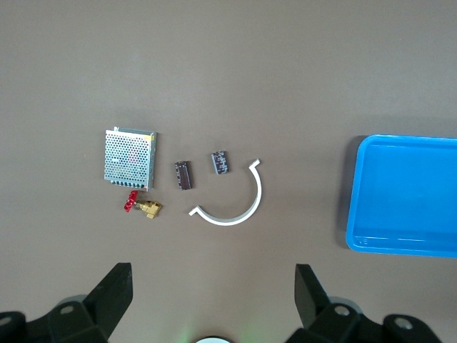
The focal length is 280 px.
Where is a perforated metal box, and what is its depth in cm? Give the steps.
Pixel: (129, 148)
Opposite edges: (127, 185), (131, 129)
Apparent span = √((131 − 127)² + (185 − 129)²) = 56 px
True span ≈ 12.3 cm
Distance from the camera = focal length × true span ÷ apparent span = 280 × 12.3 ÷ 56 = 61.5 cm
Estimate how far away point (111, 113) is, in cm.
61.5
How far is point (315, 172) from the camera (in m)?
0.622
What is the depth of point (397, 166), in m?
0.610
